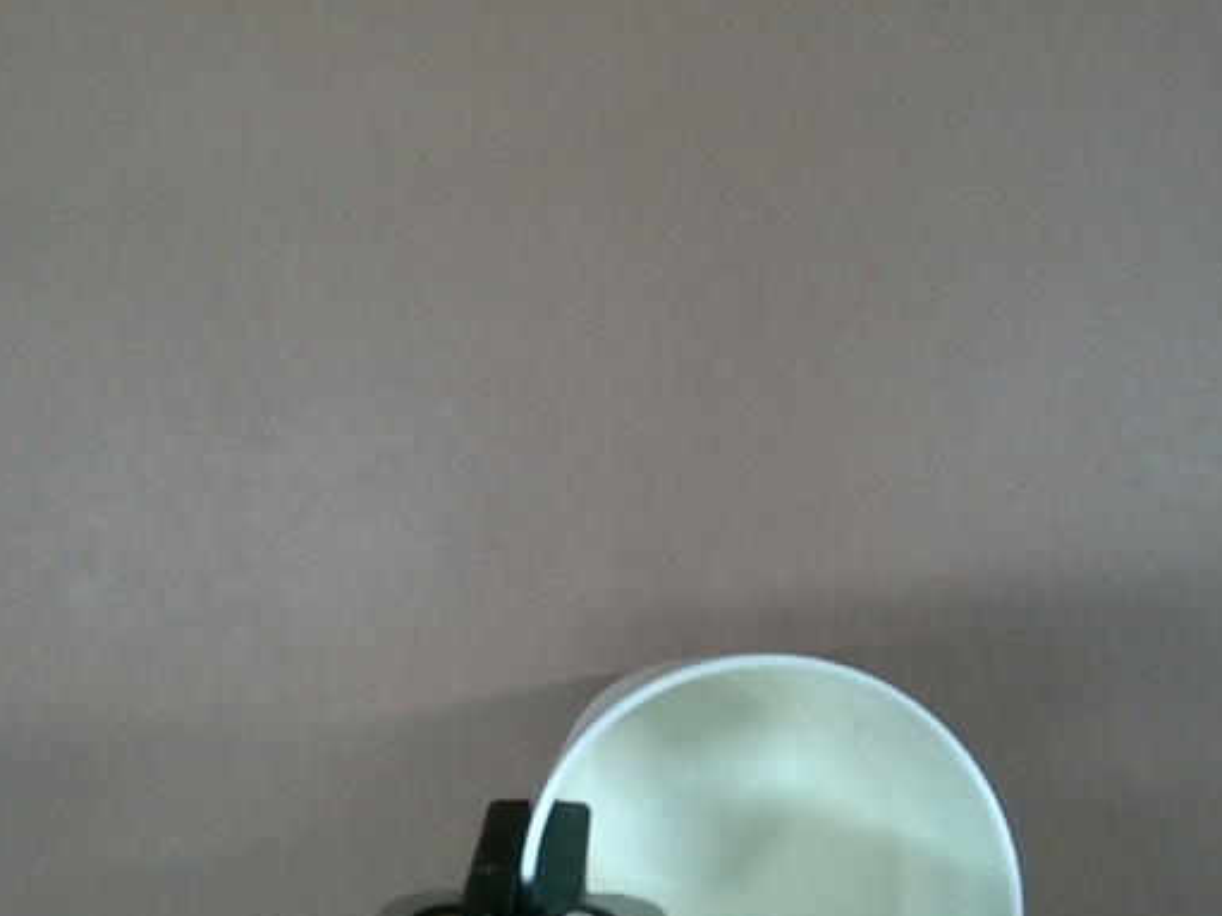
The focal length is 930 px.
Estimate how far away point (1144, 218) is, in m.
0.233
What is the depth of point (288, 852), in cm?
23.6
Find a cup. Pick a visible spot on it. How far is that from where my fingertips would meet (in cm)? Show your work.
Where the fingertips would meet: pixel (535, 891), depth ≈ 16.4 cm
Cup: pixel (768, 792), depth ≈ 21.9 cm
Ahead = object depth - fingertip depth = 21.9 - 16.4 = 5.5 cm
Right of the fingertips ≈ 5.2 cm
Down from the fingertips ≈ -0.3 cm
Straight-line distance = sqrt(ahead^2 + right^2 + down^2) = sqrt(5.5^2 + 5.2^2 + (-0.3)^2) = 7.6 cm
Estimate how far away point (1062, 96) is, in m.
0.236
